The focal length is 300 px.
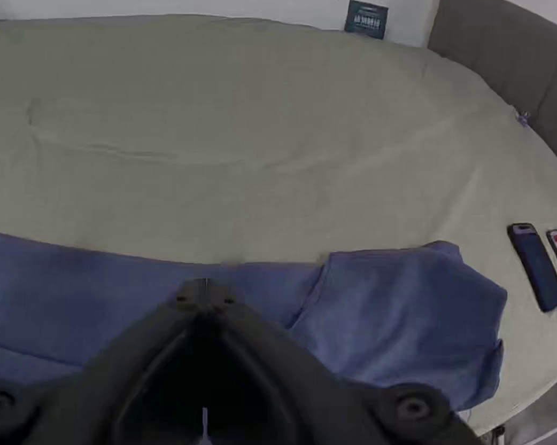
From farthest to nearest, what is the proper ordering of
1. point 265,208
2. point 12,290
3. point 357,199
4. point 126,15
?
1. point 126,15
2. point 357,199
3. point 265,208
4. point 12,290

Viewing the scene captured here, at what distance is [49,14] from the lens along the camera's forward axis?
2.495 feet

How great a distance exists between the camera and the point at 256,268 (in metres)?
0.28

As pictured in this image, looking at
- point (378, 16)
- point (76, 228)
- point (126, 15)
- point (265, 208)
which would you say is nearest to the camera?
point (76, 228)

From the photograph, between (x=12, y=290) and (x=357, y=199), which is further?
(x=357, y=199)

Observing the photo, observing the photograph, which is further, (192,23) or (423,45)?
(423,45)

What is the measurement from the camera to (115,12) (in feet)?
2.72

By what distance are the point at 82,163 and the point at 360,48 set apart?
0.84m

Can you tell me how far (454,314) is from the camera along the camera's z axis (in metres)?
0.23

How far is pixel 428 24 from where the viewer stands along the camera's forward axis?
99.8cm

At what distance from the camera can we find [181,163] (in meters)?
0.36

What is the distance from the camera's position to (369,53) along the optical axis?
78.3cm

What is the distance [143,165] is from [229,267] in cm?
17.0

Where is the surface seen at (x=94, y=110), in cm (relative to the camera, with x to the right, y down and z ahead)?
(-28.0, -16.4, 38.1)

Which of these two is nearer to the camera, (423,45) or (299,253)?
(299,253)

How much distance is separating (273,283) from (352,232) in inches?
4.91

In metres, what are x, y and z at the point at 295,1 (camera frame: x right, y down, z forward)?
(0.101, -0.799, 0.925)

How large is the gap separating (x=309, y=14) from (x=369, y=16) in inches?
10.03

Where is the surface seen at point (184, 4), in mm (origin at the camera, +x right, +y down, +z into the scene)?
(-318, -788, 863)

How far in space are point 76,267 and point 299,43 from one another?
2.608 feet

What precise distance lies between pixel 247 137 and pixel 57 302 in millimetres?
317

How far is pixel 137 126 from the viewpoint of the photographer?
1.242ft

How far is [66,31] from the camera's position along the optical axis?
2.050 feet
